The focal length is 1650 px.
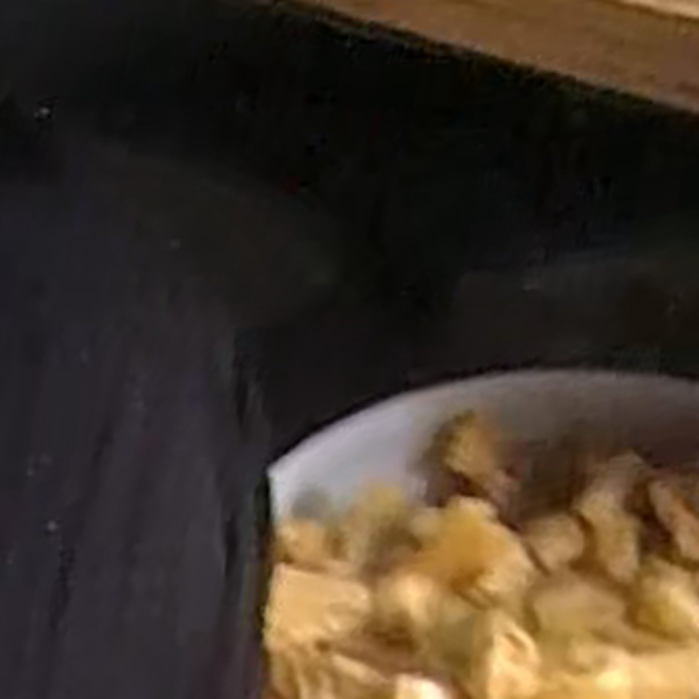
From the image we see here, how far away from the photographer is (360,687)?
1.654ft

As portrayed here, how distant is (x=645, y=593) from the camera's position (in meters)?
0.506

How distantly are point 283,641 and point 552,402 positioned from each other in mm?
146

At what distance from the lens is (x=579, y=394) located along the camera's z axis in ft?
2.000

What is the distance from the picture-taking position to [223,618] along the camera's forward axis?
16.92 inches

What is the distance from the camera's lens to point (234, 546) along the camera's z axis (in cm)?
42.5

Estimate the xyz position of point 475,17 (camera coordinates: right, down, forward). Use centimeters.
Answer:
(3.4, -9.0, 44.9)

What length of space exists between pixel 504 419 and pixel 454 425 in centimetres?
1.9

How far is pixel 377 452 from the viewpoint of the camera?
24.17 inches

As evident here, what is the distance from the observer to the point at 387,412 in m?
0.609

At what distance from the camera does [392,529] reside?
0.564m

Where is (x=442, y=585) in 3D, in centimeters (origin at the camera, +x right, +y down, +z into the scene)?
(2.9, 7.5, 52.7)

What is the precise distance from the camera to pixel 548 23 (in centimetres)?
44.2

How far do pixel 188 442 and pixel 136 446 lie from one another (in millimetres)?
14

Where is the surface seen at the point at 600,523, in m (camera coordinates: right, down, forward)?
(0.084, 0.058, 0.556)

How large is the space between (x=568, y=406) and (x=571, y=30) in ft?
0.660
